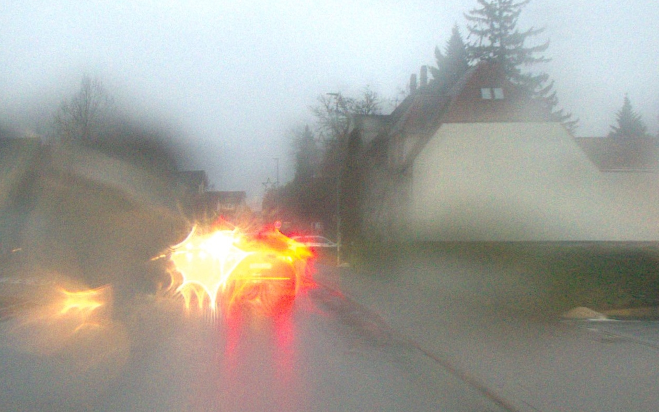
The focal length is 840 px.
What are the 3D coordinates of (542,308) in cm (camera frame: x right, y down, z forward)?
(383, 175, 1523)

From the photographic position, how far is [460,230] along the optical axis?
4259cm

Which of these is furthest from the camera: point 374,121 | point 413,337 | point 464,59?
point 464,59

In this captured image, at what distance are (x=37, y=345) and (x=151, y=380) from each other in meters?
3.95

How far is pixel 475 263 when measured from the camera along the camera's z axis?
1944 centimetres

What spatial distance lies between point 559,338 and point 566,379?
307 cm

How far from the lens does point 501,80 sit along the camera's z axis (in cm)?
4459

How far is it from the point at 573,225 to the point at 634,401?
1422 inches

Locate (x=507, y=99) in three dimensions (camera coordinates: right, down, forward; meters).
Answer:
(9.12, -5.18, 43.80)

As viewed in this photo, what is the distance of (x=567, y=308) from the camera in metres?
14.9

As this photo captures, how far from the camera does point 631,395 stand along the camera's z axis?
812 centimetres

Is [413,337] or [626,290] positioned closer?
[413,337]

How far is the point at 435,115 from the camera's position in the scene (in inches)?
1792

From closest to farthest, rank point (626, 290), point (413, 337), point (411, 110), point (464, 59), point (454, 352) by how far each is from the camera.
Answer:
point (454, 352), point (413, 337), point (626, 290), point (411, 110), point (464, 59)

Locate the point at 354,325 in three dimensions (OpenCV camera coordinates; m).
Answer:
(0.45, 2.02, 14.95)

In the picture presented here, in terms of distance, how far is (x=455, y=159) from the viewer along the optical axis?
42750 mm

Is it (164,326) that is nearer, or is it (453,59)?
(164,326)

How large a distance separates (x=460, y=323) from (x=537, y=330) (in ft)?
6.35

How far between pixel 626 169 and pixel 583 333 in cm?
3264

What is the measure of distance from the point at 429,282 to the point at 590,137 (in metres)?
23.5

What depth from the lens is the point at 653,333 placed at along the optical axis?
12028 millimetres

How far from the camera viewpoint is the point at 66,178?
4998 centimetres

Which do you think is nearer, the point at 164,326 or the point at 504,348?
the point at 504,348
